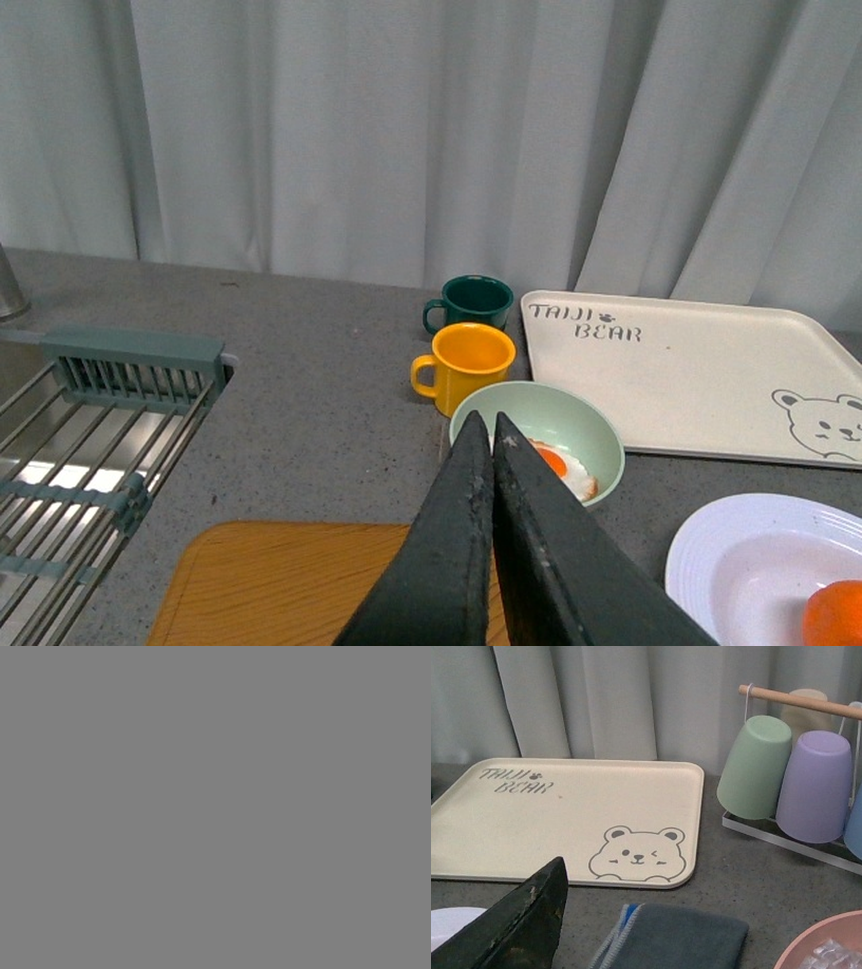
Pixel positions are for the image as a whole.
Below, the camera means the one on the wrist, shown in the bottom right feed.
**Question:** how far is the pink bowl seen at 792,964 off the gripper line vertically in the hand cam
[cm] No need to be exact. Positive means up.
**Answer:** -21

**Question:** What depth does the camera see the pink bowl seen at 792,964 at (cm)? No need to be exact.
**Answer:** 31

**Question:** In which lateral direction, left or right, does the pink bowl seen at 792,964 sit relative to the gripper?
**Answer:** right

